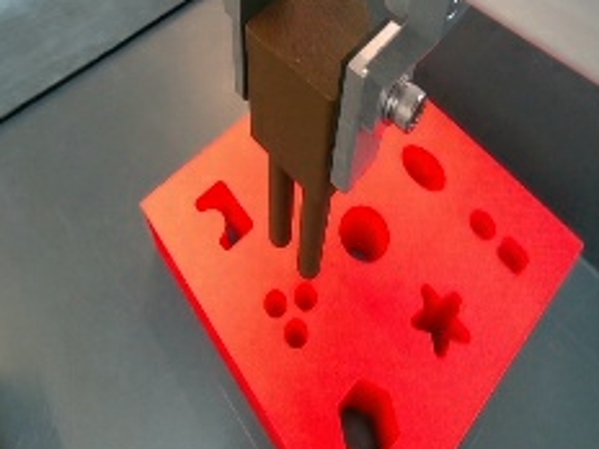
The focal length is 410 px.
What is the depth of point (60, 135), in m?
0.390
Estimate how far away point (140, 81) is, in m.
0.422
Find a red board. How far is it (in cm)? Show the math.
Pixel: (440, 267)
Edge pixels: (244, 385), (508, 174)
Apparent span = √((508 − 244)² + (385 − 174)²) = 338 px
Real span ≈ 23.1 cm
Distance = focal length × real span ÷ apparent span = 410 × 23.1 ÷ 338 = 28.0 cm
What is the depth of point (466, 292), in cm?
26.9
